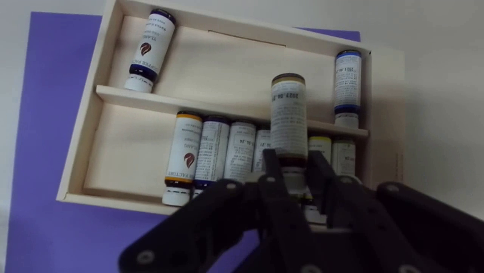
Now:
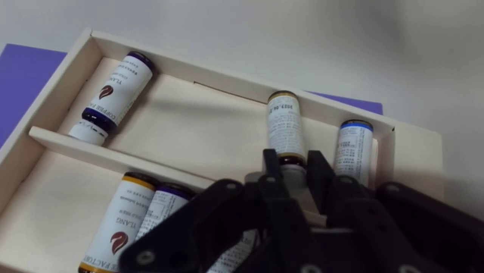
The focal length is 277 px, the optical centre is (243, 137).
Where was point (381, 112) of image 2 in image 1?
[359, 39]
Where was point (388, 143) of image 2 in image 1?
[366, 64]
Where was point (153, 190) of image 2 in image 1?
[202, 122]
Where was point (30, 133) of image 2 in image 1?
[97, 91]
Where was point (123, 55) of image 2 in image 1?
[146, 13]
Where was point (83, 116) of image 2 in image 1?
[131, 71]
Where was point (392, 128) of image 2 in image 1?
[369, 52]
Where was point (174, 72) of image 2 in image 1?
[191, 23]
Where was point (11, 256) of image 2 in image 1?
[108, 182]
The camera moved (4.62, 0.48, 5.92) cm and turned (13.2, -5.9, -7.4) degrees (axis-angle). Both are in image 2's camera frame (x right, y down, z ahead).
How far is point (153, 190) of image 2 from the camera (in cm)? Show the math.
In image 1: (202, 122)
Lens distortion: small
With the camera's turn undone = (202, 122) rotated by (-13.2, 5.9, 7.4) degrees = (229, 183)
Shift in x = 229 - 153 = 76 px
Pixels from centre = 229 - 243 = -14 px
Depth = (focal length · move right - pixels from centre · move ahead) / shift = (277 · 4.62 - (-14) · 5.92) / 76 = (1279.74 - (-82.88)) / 76 = 1362.62 / 76 = 17.9 cm
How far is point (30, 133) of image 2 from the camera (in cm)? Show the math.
In image 1: (97, 91)
Lens distortion: small
With the camera's turn undone = (97, 91) rotated by (-13.2, 5.9, 7.4) degrees = (136, 140)
Shift in x = 136 - 30 = 106 px
Pixels from centre = 136 - 243 = -107 px
Depth = (focal length · move right - pixels from centre · move ahead) / shift = (277 · 4.62 - (-107) · 5.92) / 106 = (1279.74 - (-633.44)) / 106 = 1913.18 / 106 = 18.0 cm
